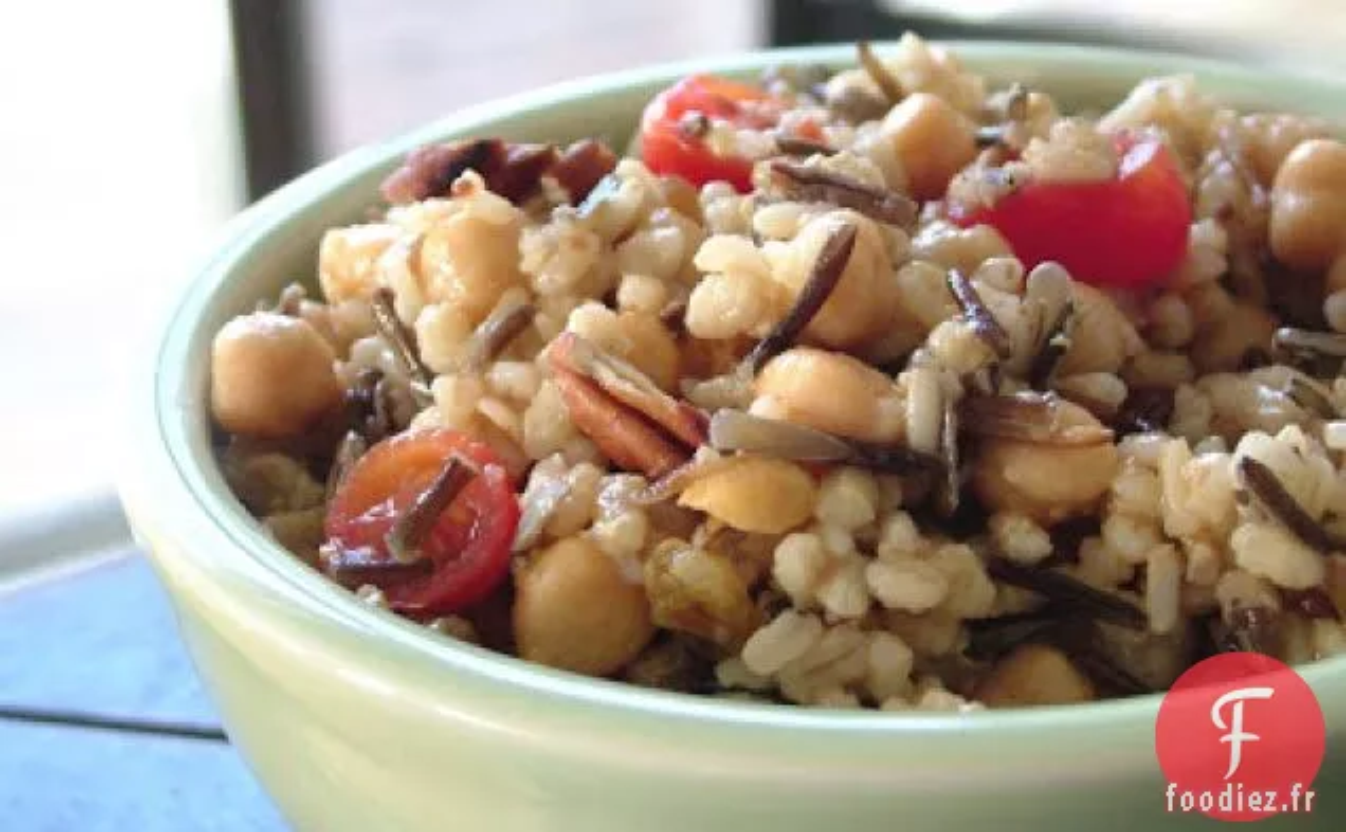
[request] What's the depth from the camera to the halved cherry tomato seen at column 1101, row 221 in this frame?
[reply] About 22.1 cm
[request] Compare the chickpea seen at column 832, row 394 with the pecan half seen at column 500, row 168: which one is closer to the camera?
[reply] The chickpea
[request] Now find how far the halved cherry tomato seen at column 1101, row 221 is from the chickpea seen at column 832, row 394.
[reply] About 3.8 cm
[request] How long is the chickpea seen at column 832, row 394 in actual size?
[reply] About 1.1 cm
